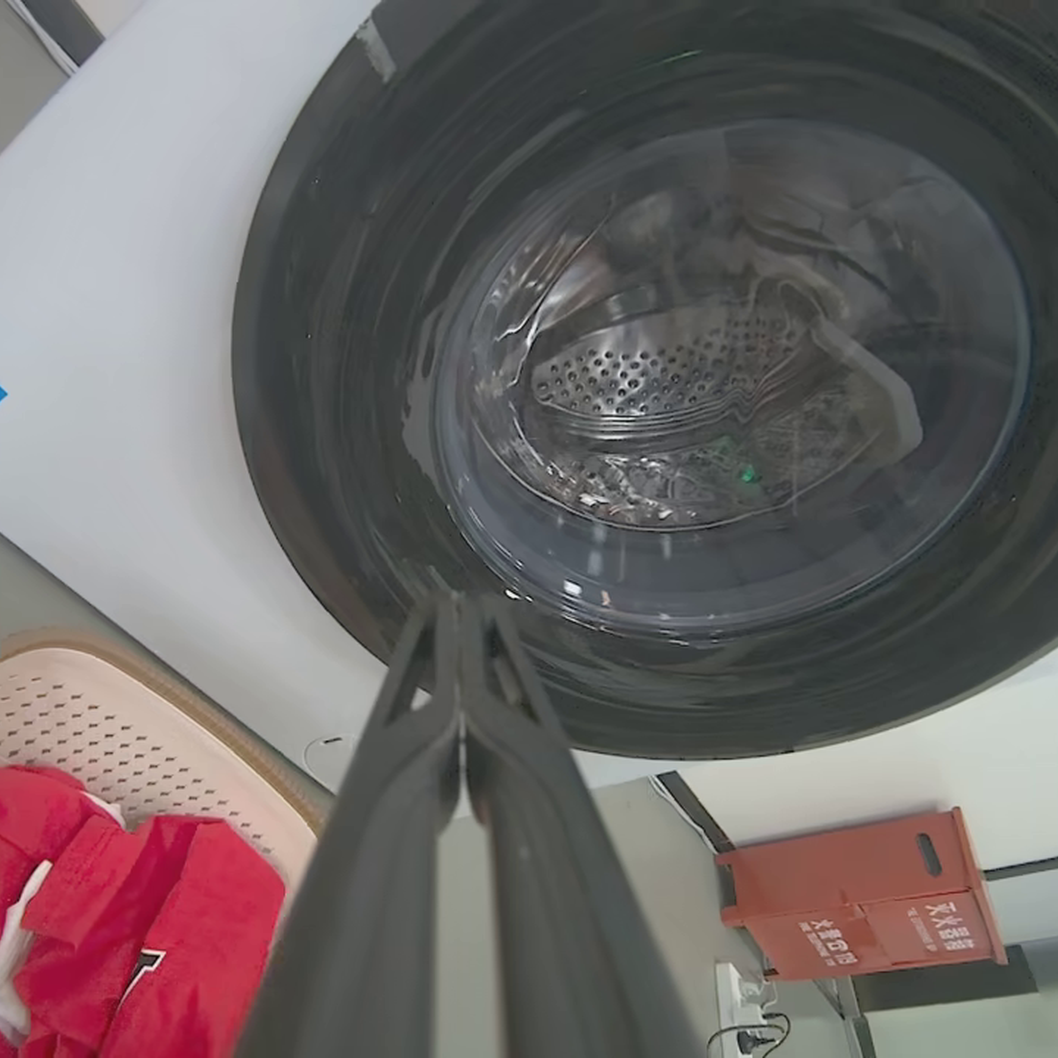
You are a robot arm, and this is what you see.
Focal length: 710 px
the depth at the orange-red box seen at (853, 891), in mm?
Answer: Roughly 1332 millimeters.
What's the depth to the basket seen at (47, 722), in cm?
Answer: Roughly 41.4 centimeters.
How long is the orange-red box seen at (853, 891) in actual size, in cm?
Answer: Roughly 46.7 centimeters.
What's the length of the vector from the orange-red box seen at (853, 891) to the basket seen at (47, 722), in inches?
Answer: Roughly 57.6 inches.
